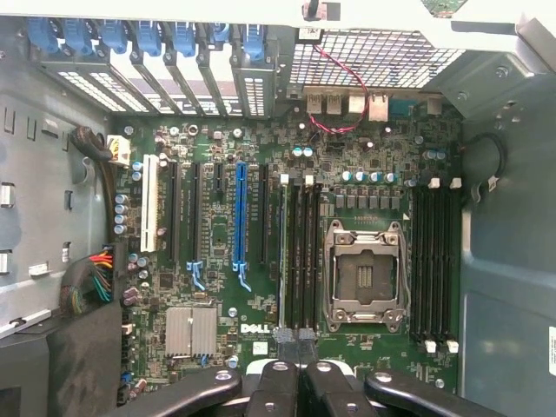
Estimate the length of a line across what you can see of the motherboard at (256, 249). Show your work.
Actual span ~ 31.0 cm
Endpoints: (129, 251), (458, 248)
Apparent span = sqrt((458 - 129)**2 + (251 - 248)**2) = 329 px
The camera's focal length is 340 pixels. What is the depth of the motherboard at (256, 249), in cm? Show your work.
Distance = focal length * actual span / apparent span = 340 * 31.0 / 329 = 32.0 cm
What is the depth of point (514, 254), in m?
0.260
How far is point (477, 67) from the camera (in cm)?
22.6
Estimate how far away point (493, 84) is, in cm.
22.8
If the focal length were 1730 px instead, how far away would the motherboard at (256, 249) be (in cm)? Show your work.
Distance = focal length * actual span / apparent span = 1730 * 31.0 / 329 = 163.0 cm
